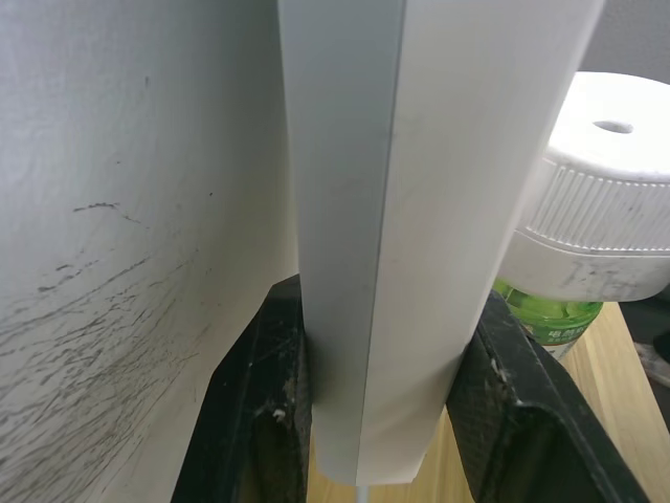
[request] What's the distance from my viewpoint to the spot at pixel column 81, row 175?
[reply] 0.060m
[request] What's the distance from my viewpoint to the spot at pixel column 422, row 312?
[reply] 0.062m
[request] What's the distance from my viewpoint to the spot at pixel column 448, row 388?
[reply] 0.076m
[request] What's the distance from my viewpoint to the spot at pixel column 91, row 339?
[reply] 0.071m
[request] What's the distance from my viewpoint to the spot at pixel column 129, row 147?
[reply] 0.066m
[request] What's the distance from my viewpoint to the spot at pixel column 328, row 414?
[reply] 0.084m
